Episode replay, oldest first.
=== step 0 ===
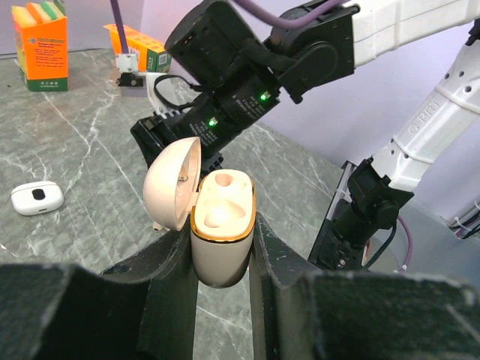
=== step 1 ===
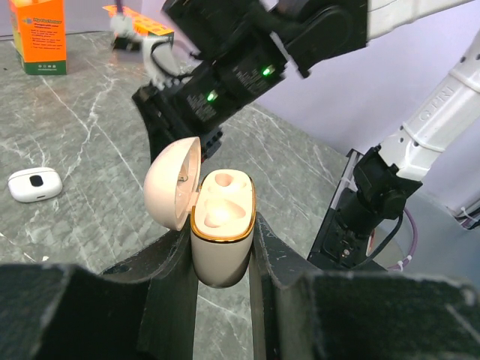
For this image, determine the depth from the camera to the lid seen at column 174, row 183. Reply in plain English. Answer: 10.0 cm or so.
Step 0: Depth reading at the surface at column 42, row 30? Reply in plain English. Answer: Roughly 49.1 cm from the viewpoint.
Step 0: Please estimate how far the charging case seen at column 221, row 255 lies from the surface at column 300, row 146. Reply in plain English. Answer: ~67.8 cm
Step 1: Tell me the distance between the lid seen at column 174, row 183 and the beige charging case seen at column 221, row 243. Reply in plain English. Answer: I get 2.6 cm.
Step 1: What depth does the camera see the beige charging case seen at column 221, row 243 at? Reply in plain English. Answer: Around 9.7 cm.
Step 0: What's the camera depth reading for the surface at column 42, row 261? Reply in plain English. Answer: It's about 32.5 cm away.
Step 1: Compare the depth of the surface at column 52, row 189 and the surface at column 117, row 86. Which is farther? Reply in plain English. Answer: I think the surface at column 117, row 86.
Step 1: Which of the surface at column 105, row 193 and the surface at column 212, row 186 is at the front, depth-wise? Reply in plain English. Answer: Closer: the surface at column 212, row 186
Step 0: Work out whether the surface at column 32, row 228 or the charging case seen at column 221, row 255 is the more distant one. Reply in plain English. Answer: The farther one is the surface at column 32, row 228.
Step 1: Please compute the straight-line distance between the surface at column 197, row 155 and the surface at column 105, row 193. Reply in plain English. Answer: Close to 32.2 cm.
